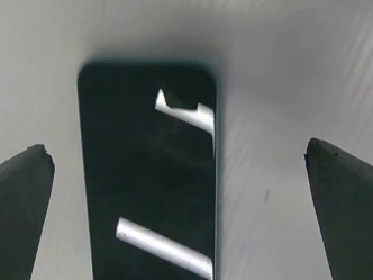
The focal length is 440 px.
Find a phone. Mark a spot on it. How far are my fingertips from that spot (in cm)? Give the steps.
Where the fingertips would meet: pixel (179, 151), depth: about 14.9 cm
Phone: pixel (149, 189), depth: about 23.3 cm
Forward = object depth - fingertip depth = 23.3 - 14.9 = 8.4 cm
Right of the fingertips: about -1.6 cm
Down from the fingertips: about 3.0 cm
Straight-line distance = sqrt(forward^2 + right^2 + down^2) = sqrt(8.4^2 + (-1.6)^2 + 3.0^2) = 9.1 cm
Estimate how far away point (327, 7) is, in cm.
20.1
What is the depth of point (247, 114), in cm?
22.0
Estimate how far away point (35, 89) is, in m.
0.241
